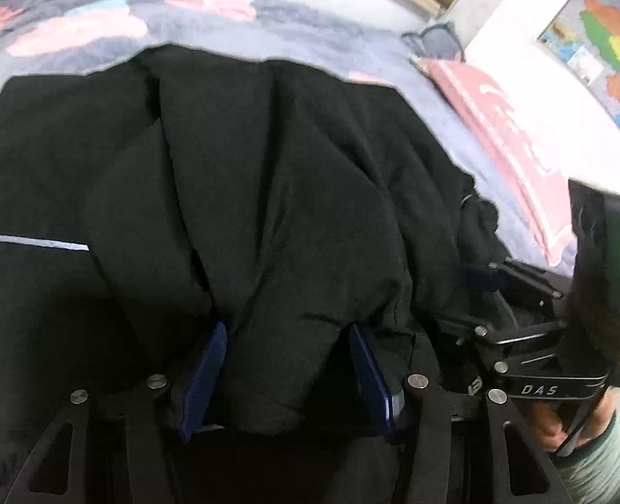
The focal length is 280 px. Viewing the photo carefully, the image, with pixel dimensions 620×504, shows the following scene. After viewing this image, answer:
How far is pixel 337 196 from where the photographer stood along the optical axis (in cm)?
13.5

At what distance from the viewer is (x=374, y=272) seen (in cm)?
13.6

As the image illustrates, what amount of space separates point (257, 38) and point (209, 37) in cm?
9.4

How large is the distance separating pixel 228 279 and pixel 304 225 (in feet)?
0.142

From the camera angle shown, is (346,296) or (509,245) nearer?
(346,296)

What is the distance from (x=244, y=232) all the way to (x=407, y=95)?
575 millimetres

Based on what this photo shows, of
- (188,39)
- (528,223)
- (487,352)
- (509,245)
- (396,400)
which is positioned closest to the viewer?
(396,400)

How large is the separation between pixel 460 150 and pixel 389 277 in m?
0.493

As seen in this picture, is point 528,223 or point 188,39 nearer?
point 188,39

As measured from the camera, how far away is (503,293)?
0.499 feet

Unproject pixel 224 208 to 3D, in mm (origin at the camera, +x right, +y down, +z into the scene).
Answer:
(-39, -20, 122)

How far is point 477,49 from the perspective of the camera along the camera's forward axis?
2.259ft

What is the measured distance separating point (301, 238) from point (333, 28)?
0.732 m

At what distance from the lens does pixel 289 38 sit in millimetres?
421

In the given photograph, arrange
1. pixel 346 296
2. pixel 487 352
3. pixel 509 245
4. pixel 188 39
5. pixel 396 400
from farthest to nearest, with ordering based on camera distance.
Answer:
pixel 509 245 > pixel 188 39 > pixel 346 296 > pixel 487 352 > pixel 396 400

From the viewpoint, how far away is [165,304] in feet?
0.355

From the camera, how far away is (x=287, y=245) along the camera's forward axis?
0.127 metres

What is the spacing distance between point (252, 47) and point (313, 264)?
0.387m

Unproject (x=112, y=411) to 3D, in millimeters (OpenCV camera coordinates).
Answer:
(-57, 47, 57)

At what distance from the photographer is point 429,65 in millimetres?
672

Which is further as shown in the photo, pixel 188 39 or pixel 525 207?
pixel 525 207

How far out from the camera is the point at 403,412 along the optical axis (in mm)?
68

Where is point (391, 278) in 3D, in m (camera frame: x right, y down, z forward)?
(0.041, 0.013, 0.137)
